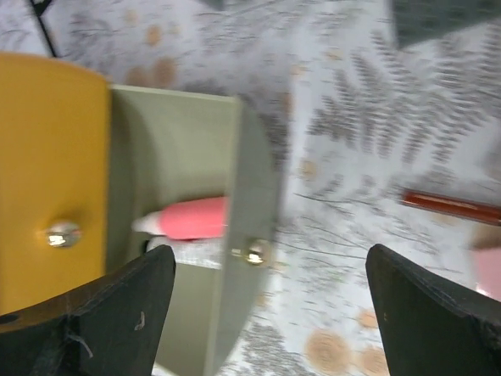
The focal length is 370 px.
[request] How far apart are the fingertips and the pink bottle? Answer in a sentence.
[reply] The straight-line distance between the gripper tips and the pink bottle is 0.176 meters.
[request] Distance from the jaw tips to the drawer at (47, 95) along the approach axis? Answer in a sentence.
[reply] The gripper's remaining advance to be level with the drawer at (47, 95) is 0.134 meters.
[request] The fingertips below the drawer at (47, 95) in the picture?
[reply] Yes.
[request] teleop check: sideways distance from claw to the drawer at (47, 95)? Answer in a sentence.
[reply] The TCP must translate sideways to align with the drawer at (47, 95), by 0.151 meters to the left.
